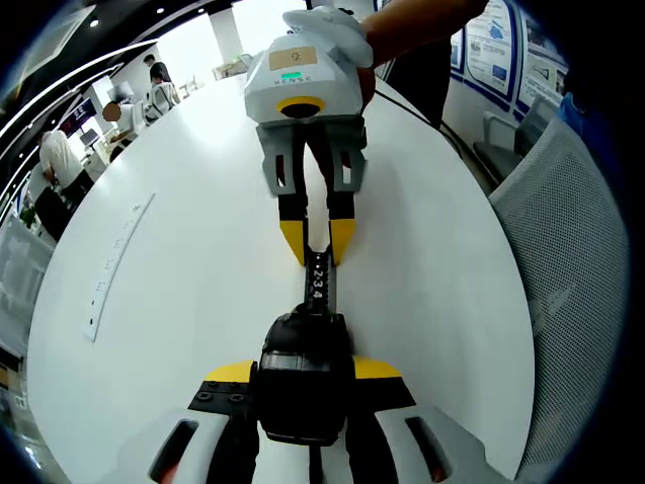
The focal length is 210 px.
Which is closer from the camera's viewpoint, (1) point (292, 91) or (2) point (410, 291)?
(1) point (292, 91)

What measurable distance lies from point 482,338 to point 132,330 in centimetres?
38.6

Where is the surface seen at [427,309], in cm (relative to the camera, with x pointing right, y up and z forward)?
(9.6, -5.9, 17.1)

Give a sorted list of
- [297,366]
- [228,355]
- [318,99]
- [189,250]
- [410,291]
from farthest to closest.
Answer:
[189,250], [410,291], [228,355], [318,99], [297,366]

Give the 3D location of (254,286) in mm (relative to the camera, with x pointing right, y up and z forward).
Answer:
(-65, -42, 196)

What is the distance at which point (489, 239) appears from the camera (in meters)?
0.207

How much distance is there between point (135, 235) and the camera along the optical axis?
26.1 centimetres

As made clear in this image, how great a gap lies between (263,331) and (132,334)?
0.182 meters

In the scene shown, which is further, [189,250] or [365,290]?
[189,250]

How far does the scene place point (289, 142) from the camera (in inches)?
6.58

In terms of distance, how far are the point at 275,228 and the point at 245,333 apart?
4.65 inches

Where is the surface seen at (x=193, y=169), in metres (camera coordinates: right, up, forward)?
(-0.244, 0.144, 0.344)

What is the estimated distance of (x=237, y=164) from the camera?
0.326 metres

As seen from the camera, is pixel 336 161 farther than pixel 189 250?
No

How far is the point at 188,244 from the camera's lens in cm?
23.4

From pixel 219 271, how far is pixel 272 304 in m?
0.074

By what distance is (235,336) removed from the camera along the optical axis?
168 mm

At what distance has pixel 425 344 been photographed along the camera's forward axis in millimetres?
153

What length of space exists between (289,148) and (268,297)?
13.4 cm

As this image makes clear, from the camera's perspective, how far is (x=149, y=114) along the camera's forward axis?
1.898 metres

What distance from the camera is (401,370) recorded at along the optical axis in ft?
0.470

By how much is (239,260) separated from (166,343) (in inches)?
4.91

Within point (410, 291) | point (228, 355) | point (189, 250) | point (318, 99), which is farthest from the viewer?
point (189, 250)
